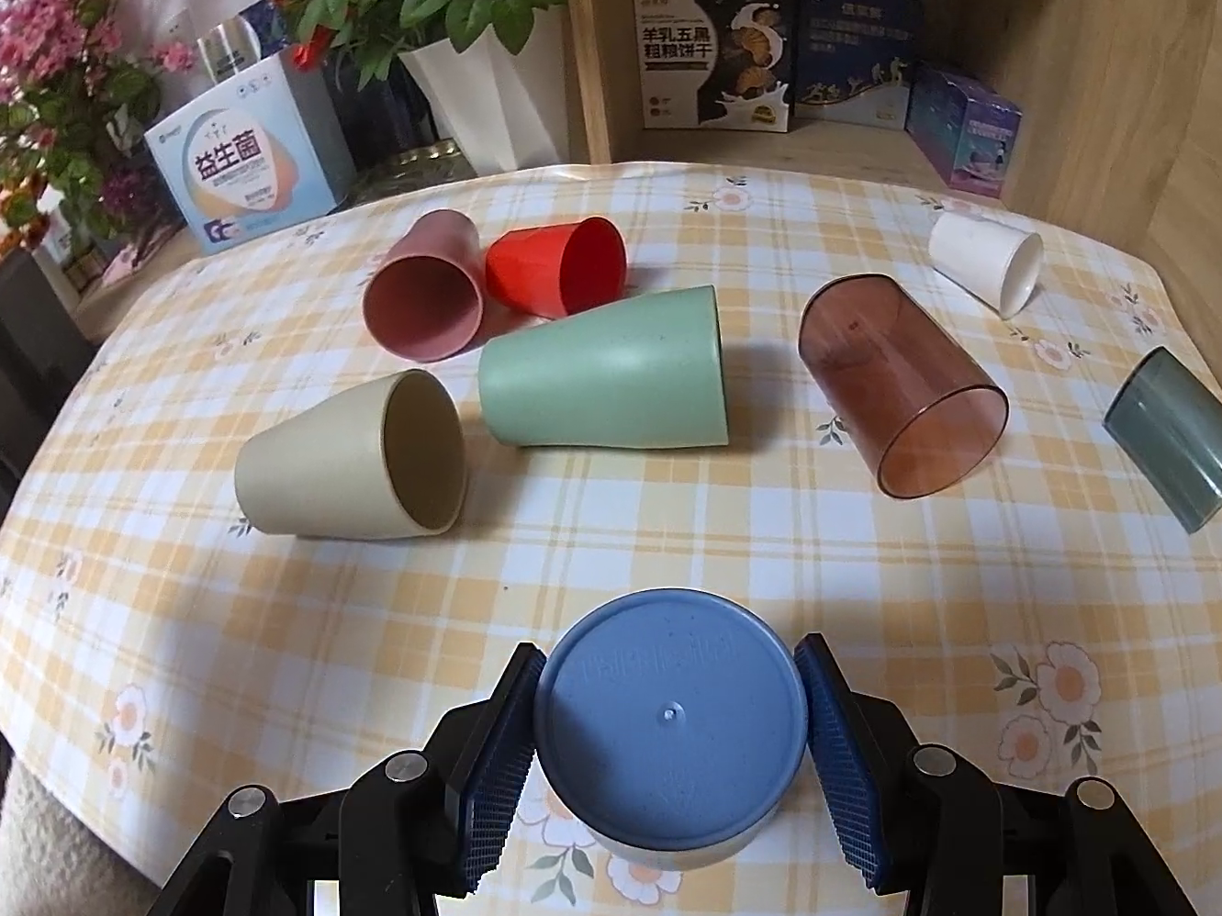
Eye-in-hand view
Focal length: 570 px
- On the horizontal interval spanning the centers of the red cup at pixel (550, 272) and the white cup at pixel (994, 260), which end, left or right, is the red cup at pixel (550, 272) at?
= left
- If you reflected this image in a mirror held along its bottom edge, would the reflection show the green cup at pixel (632, 372) to the left or right of the white cup at pixel (994, 260)?
= left
